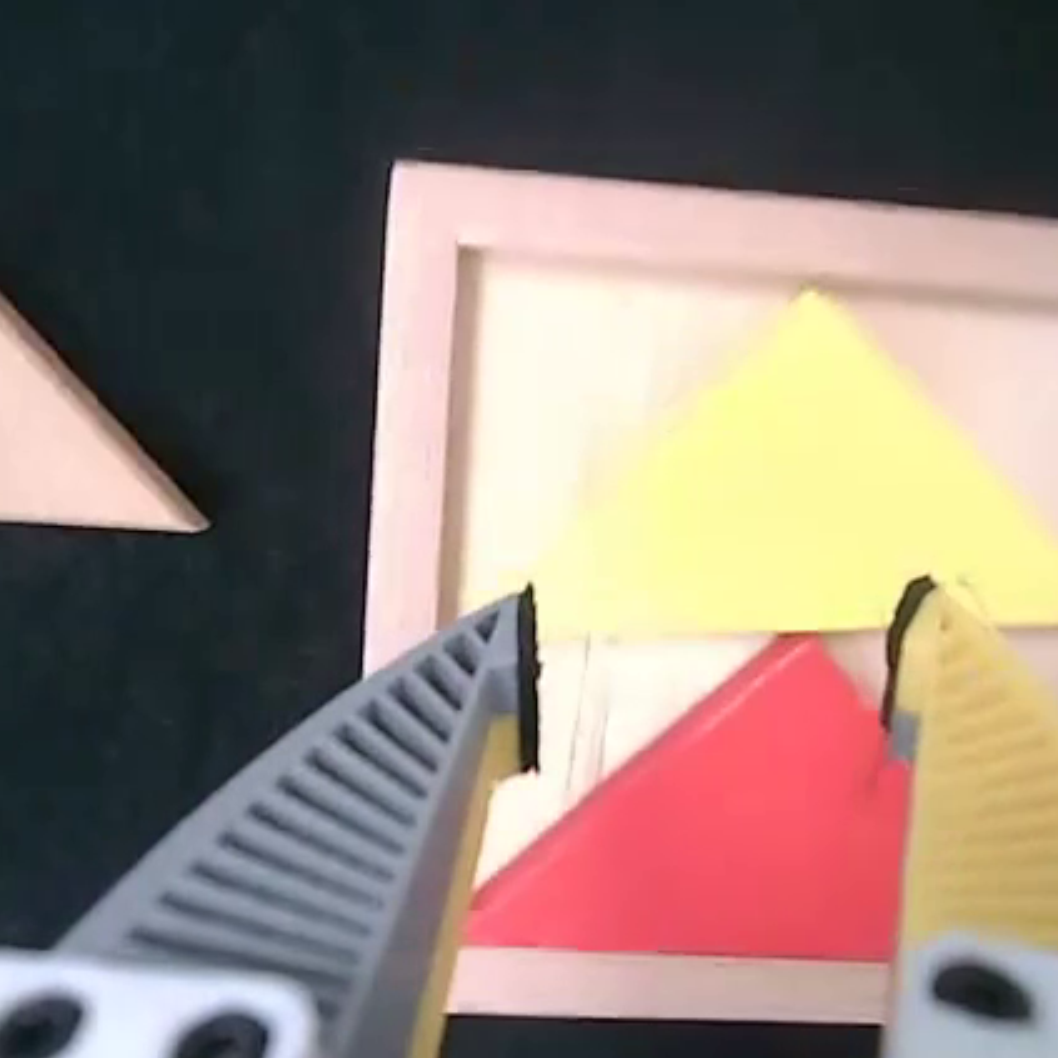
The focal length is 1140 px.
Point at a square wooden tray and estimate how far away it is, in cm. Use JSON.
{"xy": [559, 308], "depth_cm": 15.6}
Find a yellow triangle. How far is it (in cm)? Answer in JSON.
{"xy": [809, 483], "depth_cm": 16.1}
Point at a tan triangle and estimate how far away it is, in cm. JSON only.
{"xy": [26, 446], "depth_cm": 15.2}
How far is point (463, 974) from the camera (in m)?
0.164
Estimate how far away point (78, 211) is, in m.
0.152
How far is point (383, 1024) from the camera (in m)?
0.077
